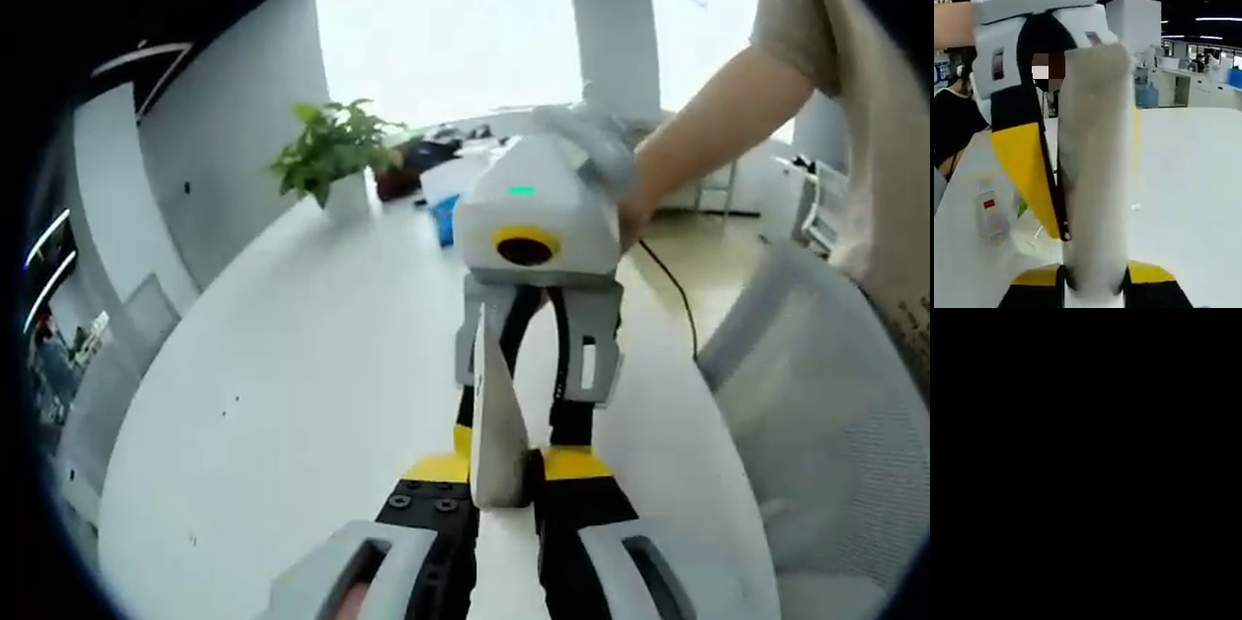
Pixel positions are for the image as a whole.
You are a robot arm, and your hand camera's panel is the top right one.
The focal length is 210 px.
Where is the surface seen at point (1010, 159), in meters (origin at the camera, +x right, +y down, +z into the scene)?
(-0.034, 0.002, 0.087)

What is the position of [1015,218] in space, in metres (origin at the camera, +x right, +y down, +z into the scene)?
(-0.097, 0.084, 0.254)

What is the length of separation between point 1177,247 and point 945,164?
73.8 cm

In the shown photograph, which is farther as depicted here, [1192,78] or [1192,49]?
[1192,49]

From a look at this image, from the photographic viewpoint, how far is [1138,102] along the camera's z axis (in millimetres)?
3573

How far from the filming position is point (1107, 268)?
0.273ft

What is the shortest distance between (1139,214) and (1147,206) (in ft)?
0.065

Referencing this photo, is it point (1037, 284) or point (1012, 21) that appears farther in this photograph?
point (1012, 21)

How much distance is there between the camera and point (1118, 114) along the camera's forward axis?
64 mm

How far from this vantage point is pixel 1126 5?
3.649m

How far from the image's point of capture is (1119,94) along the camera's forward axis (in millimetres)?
62

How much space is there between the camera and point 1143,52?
3867 mm

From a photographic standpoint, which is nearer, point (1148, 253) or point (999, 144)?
point (999, 144)

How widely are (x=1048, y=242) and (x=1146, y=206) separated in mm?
137

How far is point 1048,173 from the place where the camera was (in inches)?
3.50

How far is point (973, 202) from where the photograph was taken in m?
0.283

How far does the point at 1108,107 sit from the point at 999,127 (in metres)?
0.051
